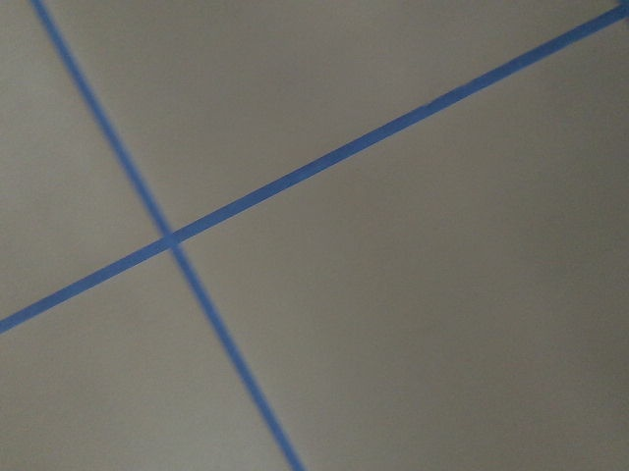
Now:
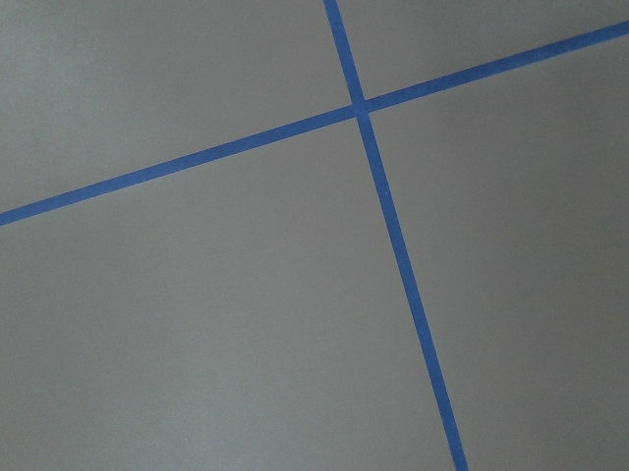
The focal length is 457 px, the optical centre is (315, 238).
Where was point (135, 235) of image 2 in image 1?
out of view
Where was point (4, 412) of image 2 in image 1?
out of view
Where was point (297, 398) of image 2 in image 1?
out of view
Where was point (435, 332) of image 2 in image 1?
out of view
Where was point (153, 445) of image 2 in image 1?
out of view
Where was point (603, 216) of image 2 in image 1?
[329, 365]
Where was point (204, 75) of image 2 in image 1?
out of view
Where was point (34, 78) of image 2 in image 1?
out of view
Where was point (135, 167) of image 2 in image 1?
out of view
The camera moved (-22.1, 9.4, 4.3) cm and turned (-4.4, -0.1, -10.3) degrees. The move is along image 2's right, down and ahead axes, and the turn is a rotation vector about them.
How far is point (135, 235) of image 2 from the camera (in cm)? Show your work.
In image 1: out of view, so can't triangulate
Depth ≈ 37.1 cm
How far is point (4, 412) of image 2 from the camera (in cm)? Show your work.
In image 1: out of view, so can't triangulate
Depth ≈ 39.1 cm
